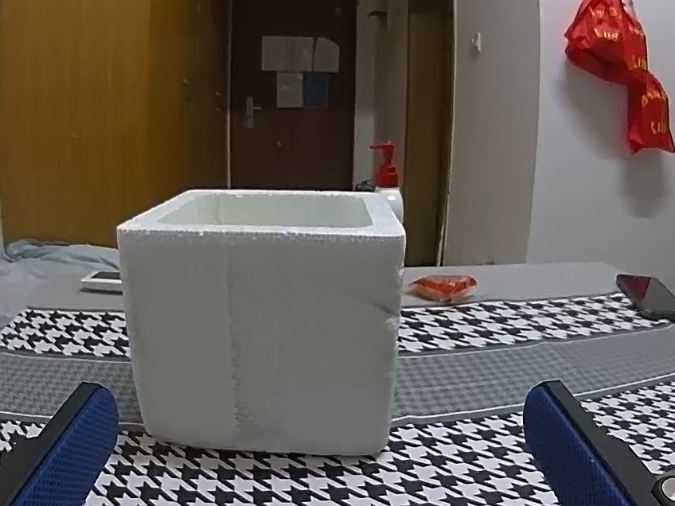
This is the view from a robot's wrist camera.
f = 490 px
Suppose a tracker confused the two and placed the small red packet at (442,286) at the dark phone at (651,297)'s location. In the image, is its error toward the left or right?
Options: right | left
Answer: right
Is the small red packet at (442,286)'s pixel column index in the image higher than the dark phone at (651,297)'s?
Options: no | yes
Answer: no
